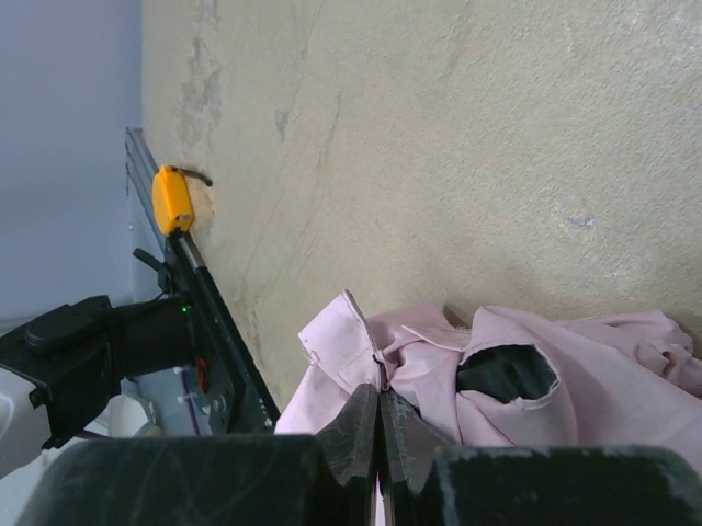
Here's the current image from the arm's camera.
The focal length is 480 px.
| the point at (559, 101) depth | 5.0 inches |
| estimated depth of the point at (59, 254) | 26.2 inches |
| the point at (140, 105) depth from viewpoint | 23.4 inches |
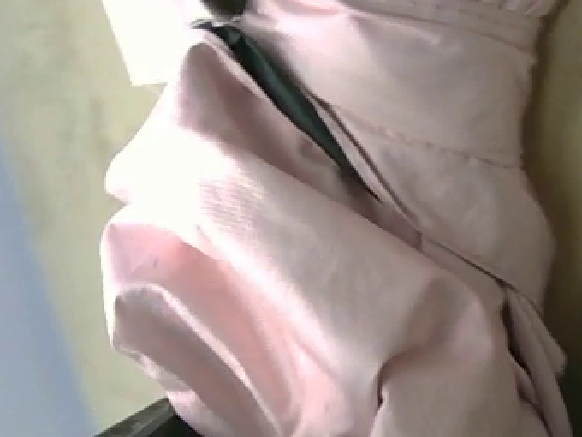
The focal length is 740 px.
| the point at (221, 84) depth | 5.0 inches |
| estimated depth of the point at (502, 93) | 4.9 inches |
| the point at (372, 359) depth from viewpoint | 4.0 inches |
